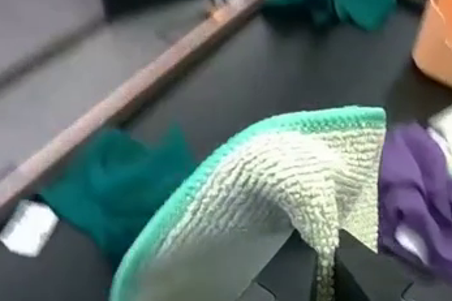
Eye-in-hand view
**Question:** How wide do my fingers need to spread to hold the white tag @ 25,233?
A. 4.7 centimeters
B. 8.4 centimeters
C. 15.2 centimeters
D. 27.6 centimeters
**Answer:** A

